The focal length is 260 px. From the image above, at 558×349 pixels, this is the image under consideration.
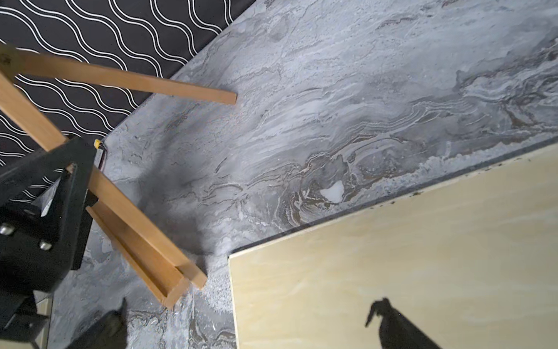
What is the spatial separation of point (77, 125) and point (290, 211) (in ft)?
1.674

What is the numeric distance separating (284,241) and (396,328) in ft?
0.550

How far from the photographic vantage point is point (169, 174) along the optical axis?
0.365 meters

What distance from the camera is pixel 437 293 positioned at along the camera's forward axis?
187mm

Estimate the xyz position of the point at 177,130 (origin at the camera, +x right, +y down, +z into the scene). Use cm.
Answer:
(-15.9, -6.3, 39.0)

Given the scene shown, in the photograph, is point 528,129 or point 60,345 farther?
point 60,345

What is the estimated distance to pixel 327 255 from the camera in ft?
0.742

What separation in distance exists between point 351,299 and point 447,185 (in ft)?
0.354

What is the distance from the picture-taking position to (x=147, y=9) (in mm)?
392

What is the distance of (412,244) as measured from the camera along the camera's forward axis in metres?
0.203

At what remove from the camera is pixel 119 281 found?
0.341 meters

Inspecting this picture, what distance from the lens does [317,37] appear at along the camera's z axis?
317mm

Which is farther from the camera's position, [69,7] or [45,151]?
[69,7]

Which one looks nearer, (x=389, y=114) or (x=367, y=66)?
(x=389, y=114)

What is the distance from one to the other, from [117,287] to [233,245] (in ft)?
0.658

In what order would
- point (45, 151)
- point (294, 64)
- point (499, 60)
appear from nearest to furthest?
1. point (45, 151)
2. point (499, 60)
3. point (294, 64)

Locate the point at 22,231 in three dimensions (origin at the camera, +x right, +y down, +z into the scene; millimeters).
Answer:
(-166, 35, 152)

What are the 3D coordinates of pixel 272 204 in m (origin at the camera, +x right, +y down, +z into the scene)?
(-0.009, 0.029, 0.270)

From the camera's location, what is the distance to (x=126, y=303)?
0.322m

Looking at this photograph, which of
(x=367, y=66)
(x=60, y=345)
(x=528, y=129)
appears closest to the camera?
(x=528, y=129)

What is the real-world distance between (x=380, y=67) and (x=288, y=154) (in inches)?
4.68

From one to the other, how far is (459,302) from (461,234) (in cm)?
4.2

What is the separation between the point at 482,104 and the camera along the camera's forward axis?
0.706 ft
